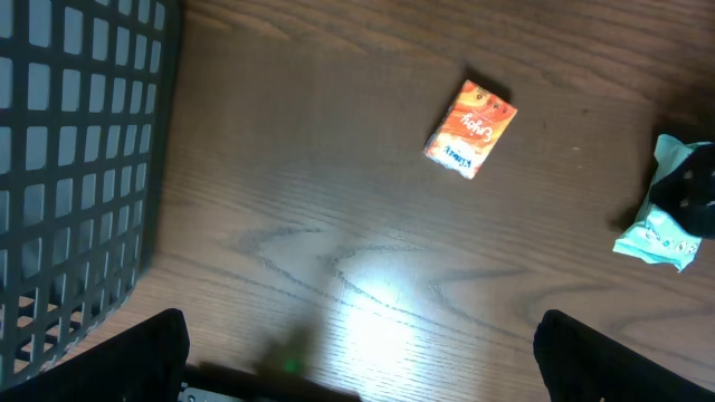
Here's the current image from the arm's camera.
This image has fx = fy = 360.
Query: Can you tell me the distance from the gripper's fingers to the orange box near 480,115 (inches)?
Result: The orange box near 480,115 is 10.5 in away.
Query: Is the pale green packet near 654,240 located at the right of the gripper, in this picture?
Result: Yes.
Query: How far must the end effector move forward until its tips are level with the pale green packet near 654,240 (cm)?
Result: 21.3 cm forward.
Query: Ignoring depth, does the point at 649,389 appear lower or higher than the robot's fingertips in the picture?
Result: In the picture, the point at 649,389 appears lower than the robot's fingertips.
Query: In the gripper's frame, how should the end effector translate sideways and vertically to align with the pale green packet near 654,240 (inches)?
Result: The gripper should go 10.7 in right and 4.2 in down.
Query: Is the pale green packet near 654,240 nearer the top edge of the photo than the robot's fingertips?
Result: Yes.
